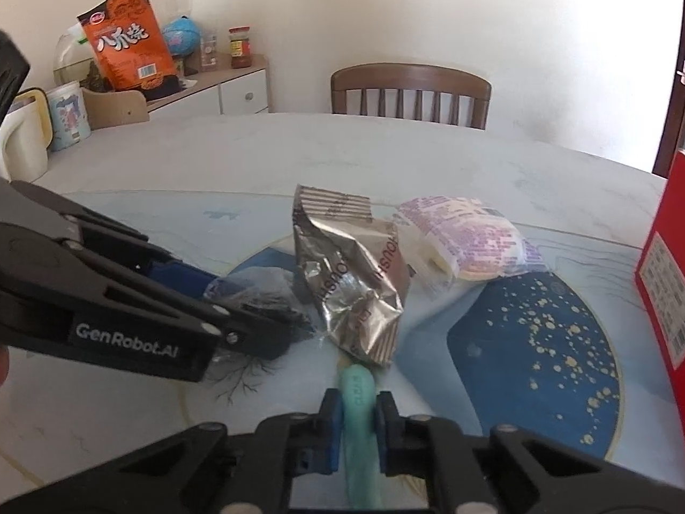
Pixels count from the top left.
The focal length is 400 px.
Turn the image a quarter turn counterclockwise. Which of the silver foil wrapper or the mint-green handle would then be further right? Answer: the mint-green handle
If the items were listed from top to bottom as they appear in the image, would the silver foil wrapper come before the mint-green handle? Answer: yes
